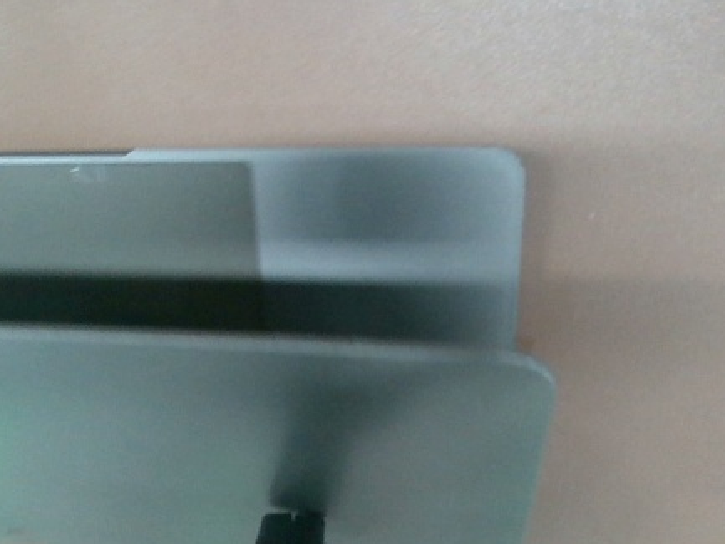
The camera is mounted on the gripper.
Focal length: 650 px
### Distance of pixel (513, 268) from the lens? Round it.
8 in

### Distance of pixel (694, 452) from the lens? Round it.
9 in

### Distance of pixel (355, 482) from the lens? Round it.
6 in

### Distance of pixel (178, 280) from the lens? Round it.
9 in

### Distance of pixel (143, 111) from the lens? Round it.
9 in

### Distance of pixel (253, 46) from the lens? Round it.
8 in

